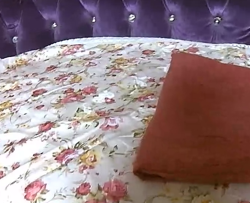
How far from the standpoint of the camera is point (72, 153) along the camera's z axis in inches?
11.96

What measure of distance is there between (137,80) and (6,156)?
8.85 inches

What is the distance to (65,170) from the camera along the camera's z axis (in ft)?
0.918

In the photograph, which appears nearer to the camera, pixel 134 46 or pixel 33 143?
pixel 33 143

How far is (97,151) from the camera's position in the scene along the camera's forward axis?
0.982ft

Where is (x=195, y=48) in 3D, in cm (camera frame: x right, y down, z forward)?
(13.8, -11.2, 53.6)

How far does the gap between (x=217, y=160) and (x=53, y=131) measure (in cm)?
20.4

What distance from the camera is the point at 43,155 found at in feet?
1.000

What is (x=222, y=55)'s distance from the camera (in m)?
0.502

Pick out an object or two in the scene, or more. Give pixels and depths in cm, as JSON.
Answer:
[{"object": "floral sheet", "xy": [26, 140], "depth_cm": 32.9}, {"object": "purple tufted backrest", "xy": [99, 5], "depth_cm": 62.8}]

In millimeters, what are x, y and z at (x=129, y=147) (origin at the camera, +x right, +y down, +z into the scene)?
(5, 51, 300)

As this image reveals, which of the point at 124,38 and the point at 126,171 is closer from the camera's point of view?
the point at 126,171

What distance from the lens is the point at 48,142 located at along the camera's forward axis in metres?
0.326

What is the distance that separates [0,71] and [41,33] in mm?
157

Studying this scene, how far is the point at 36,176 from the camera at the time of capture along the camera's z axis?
28.1cm

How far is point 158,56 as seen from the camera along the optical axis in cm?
51.6

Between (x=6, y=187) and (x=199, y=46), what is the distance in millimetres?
439

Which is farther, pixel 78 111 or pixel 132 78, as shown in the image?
pixel 132 78
